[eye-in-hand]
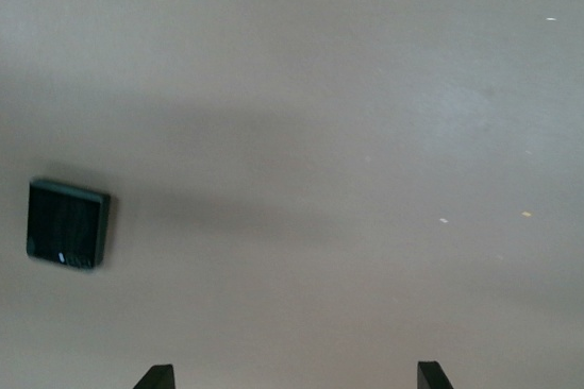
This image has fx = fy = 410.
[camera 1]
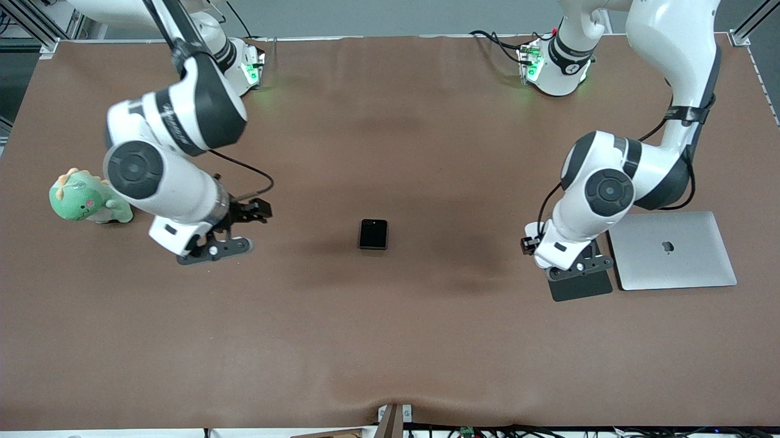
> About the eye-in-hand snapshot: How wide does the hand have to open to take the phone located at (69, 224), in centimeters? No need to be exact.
8 centimetres.
